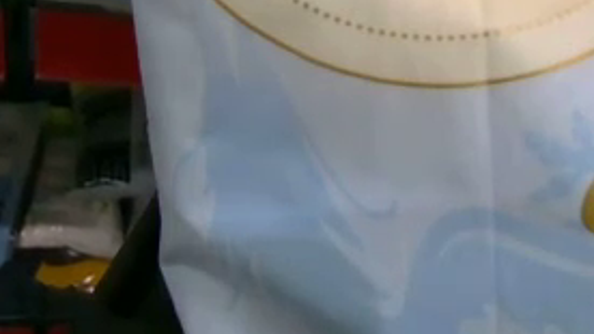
what depth is the point at (102, 246) at
Give it in cm. A rough figure will do.
Answer: Around 73 cm.
How far would I have to move to get from the point at (97, 169) to the point at (102, 246) in a straight line in cm? A rough figure will do.
Answer: Around 8 cm.
Under 50 cm from the camera, the point at (50, 156)? (Y/N)
Answer: N.
The point at (72, 14) is how far from the camera in cm? A rough figure will do.
Answer: Around 39 cm.
Depth reading at the point at (9, 246) in cm? A rough figure will do.
Answer: Around 71 cm.
How far is the point at (39, 261) from where the picture was taken in cm? A rough figure will do.
Answer: Around 73 cm.
How far is the point at (97, 169) from me, looking through this camera in cm? A rough figure will do.
Answer: Around 73 cm.
